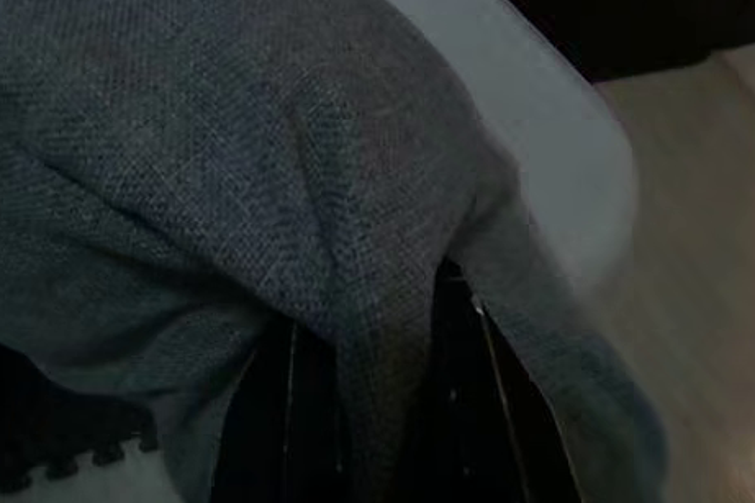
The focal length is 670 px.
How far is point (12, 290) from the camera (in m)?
0.113
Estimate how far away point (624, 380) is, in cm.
13.0
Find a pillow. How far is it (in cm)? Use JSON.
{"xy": [125, 135], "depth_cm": 8.7}
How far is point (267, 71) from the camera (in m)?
0.091
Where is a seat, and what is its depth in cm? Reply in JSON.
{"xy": [518, 82], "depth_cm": 56.7}
